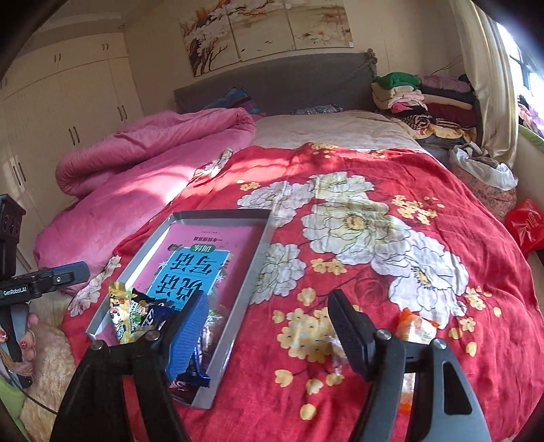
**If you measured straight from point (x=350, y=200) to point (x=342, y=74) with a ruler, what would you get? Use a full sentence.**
The segment joining point (x=350, y=200) and point (x=342, y=74) has a length of 182.2 cm.

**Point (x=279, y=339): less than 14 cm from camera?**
No

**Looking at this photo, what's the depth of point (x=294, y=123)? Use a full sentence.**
The photo places point (x=294, y=123) at a depth of 118.8 cm.

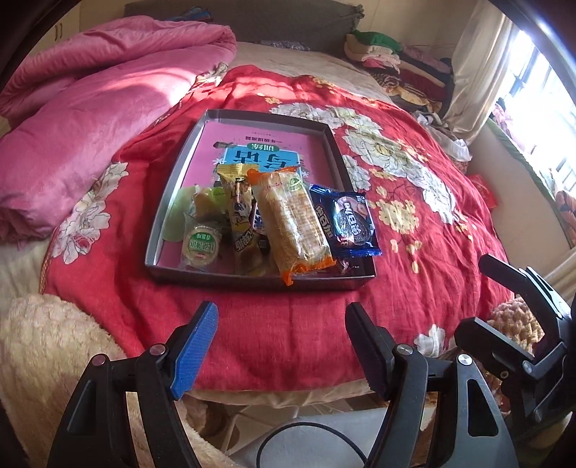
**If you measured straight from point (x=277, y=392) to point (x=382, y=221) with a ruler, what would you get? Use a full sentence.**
The segment joining point (x=277, y=392) and point (x=382, y=221) has a length of 25.9 cm.

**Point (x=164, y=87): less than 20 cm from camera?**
No

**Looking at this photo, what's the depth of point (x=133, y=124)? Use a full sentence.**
The photo places point (x=133, y=124) at a depth of 27.2 cm.

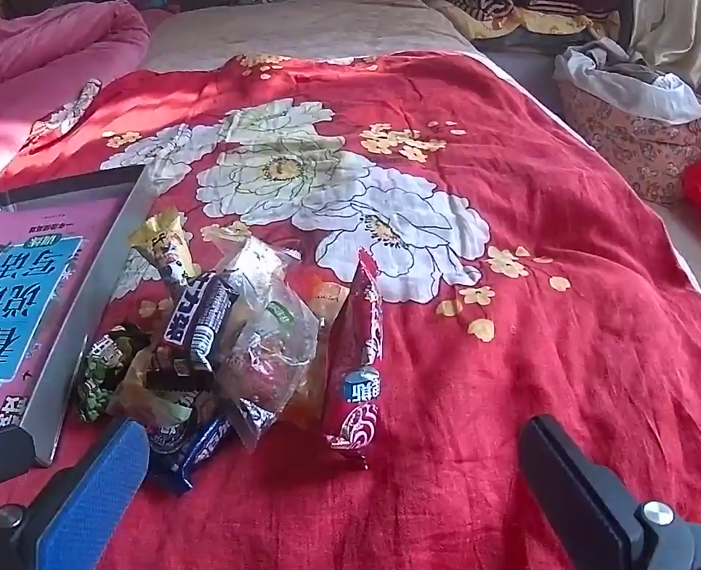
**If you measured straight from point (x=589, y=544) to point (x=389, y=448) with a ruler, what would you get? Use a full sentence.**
The segment joining point (x=589, y=544) and point (x=389, y=448) has a length of 14.9 cm.

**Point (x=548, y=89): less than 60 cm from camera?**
No

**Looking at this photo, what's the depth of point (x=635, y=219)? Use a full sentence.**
The photo places point (x=635, y=219) at a depth of 32.5 cm.

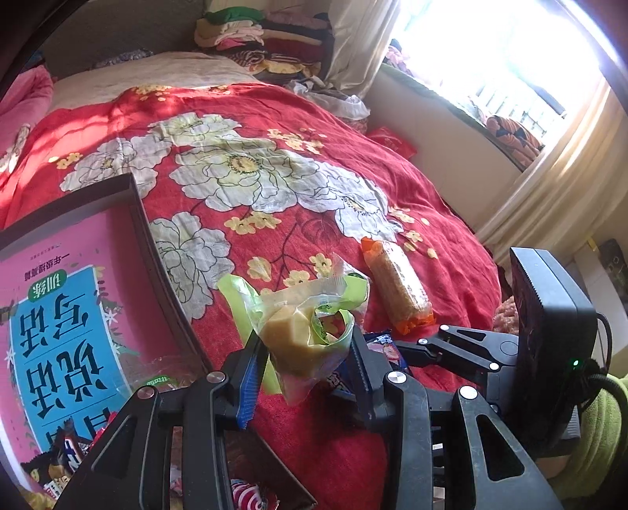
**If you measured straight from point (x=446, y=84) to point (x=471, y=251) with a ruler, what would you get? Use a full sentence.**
The segment joining point (x=446, y=84) and point (x=471, y=251) has a length of 207.6 cm.

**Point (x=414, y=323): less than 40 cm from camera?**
Yes

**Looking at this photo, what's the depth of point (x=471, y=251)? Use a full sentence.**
The photo places point (x=471, y=251) at a depth of 32.9 cm.

